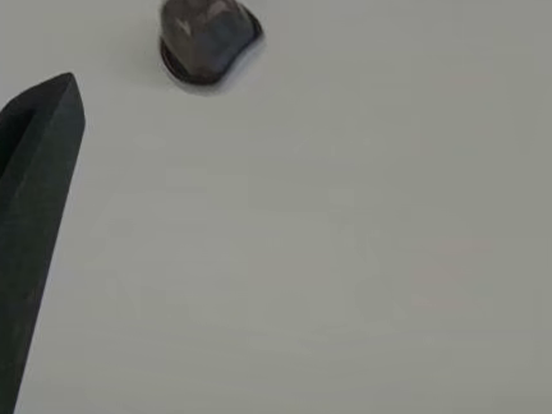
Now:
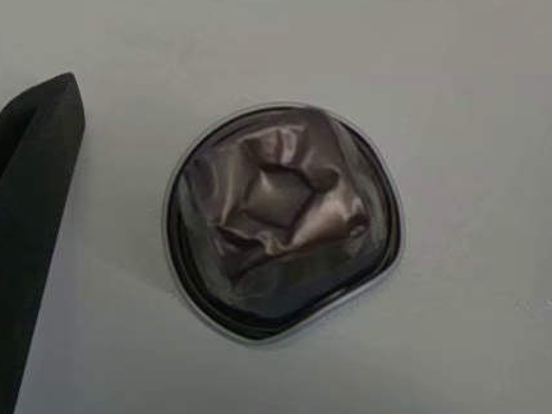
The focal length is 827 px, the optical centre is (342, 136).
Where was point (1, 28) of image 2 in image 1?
[63, 21]
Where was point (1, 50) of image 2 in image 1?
[66, 28]
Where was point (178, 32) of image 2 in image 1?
out of view
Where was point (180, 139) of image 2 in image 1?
[156, 32]
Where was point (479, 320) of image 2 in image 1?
[306, 49]
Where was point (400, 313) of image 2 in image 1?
[272, 59]
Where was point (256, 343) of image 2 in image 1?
[217, 91]
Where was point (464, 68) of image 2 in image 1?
out of view
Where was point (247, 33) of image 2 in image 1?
out of view
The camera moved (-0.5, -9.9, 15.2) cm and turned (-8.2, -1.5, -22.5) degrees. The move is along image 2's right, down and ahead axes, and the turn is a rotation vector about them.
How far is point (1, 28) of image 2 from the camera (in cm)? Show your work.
In image 1: (63, 21)
Lens distortion: small
With the camera's turn undone = (63, 21) rotated by (8.2, 1.5, 22.5) degrees = (166, -197)
Shift in y = -197 - 28 = -225 px
Pixels from centre = -197 - 136 = -333 px
Depth = (focal length * move down - pixels from centre * move ahead) / shift = (827 * (-9.9) - (-333) * 15.2) / (-225) = (-8187.3 - (-5061.6)) / (-225) = -3125.7 / (-225) = 13.9 cm
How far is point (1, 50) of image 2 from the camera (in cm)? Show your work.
In image 1: (66, 28)
Lens distortion: small
With the camera's turn undone = (66, 28) rotated by (8.2, 1.5, 22.5) degrees = (167, -189)
Shift in y = -189 - 50 = -239 px
Pixels from centre = -189 - 136 = -325 px
Depth = (focal length * move down - pixels from centre * move ahead) / shift = (827 * (-9.9) - (-325) * 15.2) / (-239) = (-8187.3 - (-4940)) / (-239) = -3247.3 / (-239) = 13.6 cm
